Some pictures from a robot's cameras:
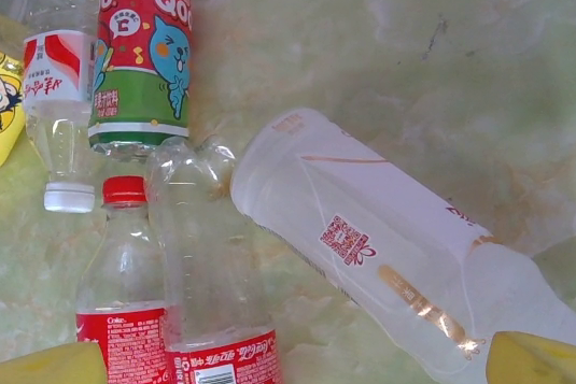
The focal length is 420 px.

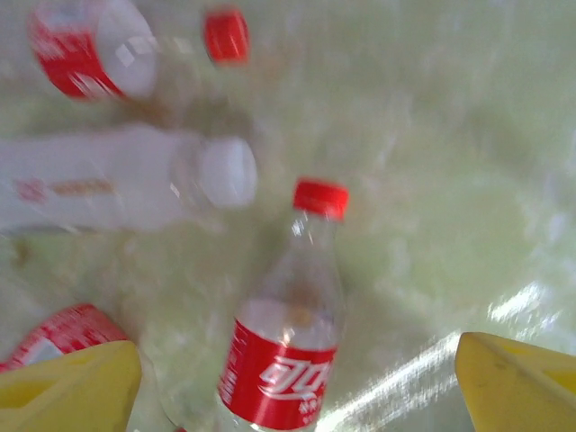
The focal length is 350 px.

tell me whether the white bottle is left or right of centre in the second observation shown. Left.
